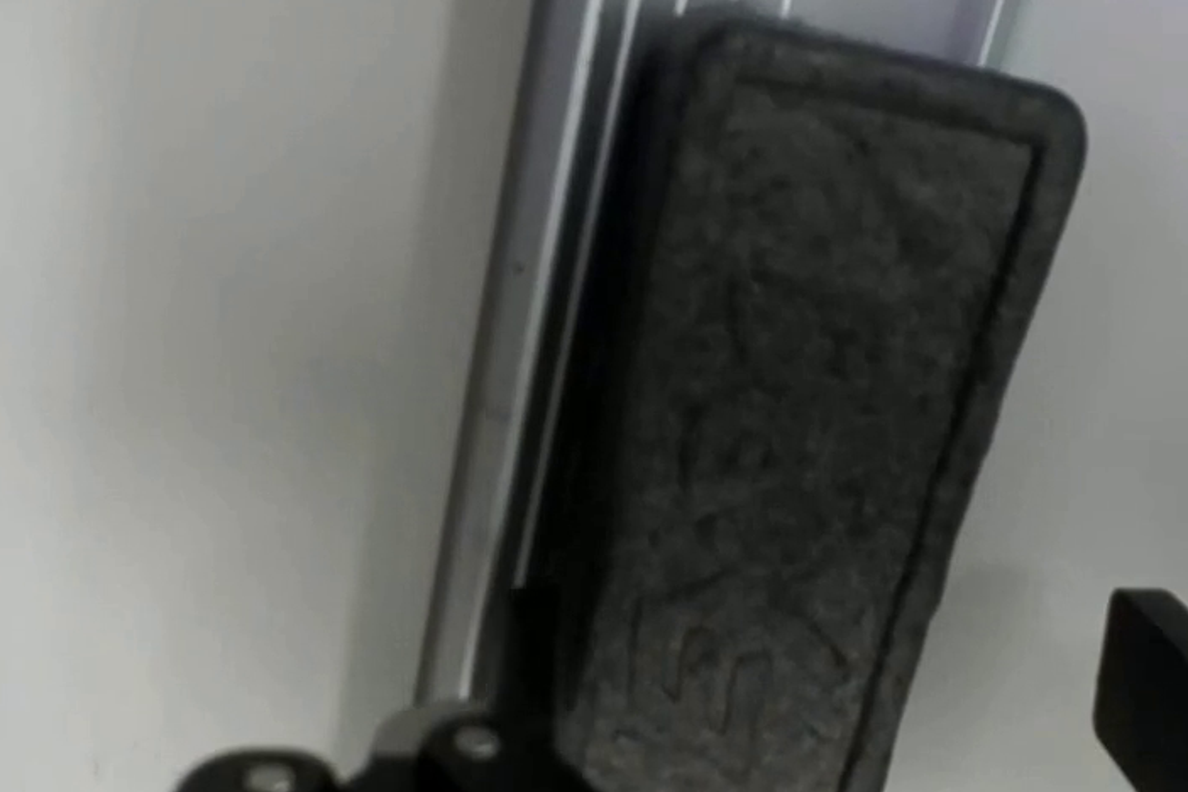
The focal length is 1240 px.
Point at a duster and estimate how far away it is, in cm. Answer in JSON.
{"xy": [814, 408], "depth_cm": 15.8}
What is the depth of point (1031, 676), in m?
0.209
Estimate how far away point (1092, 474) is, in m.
0.197
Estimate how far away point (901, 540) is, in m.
0.165
